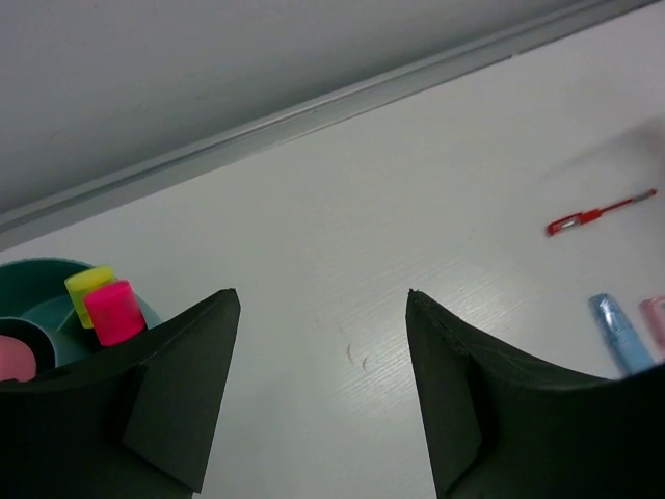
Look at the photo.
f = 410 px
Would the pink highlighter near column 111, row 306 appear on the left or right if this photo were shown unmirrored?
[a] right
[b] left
b
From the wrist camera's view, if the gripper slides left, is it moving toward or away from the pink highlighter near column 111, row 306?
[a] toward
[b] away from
a
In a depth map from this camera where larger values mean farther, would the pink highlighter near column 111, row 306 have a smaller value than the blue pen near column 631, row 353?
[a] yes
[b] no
a
